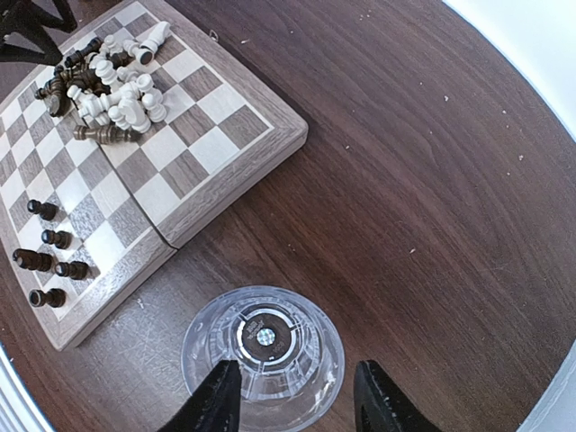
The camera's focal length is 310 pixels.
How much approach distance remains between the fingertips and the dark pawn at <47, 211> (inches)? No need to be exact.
Roughly 5 inches ahead of the tips.
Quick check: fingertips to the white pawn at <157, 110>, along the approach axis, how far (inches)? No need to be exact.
Close to 7 inches.
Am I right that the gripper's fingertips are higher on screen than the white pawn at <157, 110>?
No.
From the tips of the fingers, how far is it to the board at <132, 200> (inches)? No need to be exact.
roughly 7 inches
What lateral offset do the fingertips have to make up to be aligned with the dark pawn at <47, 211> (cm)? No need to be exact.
It comes to 21 centimeters to the left.
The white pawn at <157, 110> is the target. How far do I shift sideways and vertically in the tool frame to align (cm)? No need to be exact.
It's 11 centimeters to the left and 7 centimeters up in the gripper's frame.
